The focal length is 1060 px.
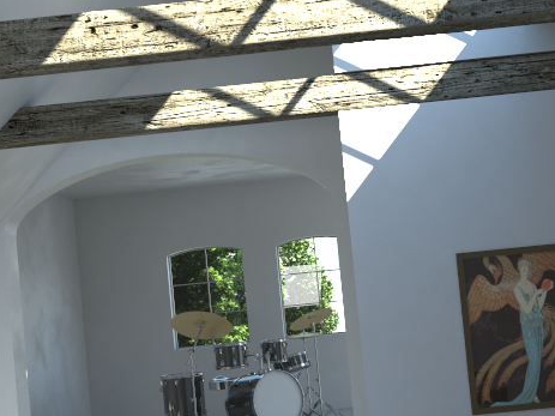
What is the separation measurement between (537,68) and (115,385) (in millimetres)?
8271

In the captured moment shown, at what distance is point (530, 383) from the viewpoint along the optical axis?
6684mm

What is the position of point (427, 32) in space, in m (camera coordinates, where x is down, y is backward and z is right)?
(-0.84, -5.11, 0.72)

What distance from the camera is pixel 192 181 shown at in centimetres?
1298

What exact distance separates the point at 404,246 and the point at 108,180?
6.03 m

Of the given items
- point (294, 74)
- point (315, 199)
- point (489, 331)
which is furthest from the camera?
point (315, 199)

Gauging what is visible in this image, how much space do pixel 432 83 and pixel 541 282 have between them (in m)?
1.48

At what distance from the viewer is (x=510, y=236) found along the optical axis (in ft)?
22.2

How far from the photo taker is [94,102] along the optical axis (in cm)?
720

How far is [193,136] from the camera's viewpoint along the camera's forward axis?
839 cm

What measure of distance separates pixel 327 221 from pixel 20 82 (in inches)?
270

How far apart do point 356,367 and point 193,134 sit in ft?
7.22

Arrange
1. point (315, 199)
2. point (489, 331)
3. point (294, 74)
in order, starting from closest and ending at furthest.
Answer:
point (489, 331), point (294, 74), point (315, 199)

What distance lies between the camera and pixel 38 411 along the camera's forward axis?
462 inches

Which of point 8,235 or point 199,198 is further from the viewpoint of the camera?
point 199,198

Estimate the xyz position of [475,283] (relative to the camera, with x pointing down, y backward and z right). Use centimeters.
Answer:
(49, -678, 128)

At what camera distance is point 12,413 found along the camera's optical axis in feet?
27.5

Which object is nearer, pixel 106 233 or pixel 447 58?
pixel 447 58

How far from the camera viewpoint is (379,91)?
697 cm

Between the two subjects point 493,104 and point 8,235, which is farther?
point 8,235

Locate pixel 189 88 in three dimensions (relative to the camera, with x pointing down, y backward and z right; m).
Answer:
(-0.93, -8.42, -0.67)

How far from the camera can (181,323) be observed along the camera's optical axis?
1098 cm

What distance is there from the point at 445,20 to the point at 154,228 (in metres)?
9.06
